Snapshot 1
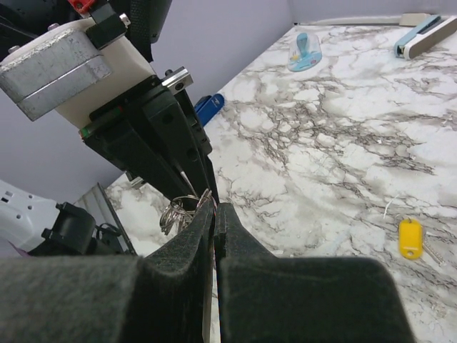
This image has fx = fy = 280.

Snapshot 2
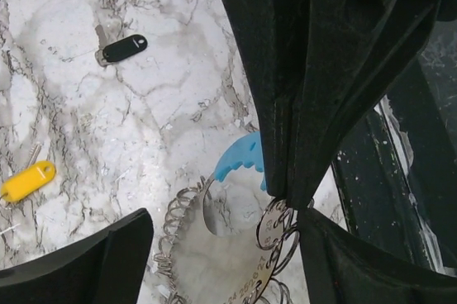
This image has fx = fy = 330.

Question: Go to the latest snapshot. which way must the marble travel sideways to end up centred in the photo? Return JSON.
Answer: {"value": "right"}

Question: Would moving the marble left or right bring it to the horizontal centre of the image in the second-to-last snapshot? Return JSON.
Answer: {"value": "left"}

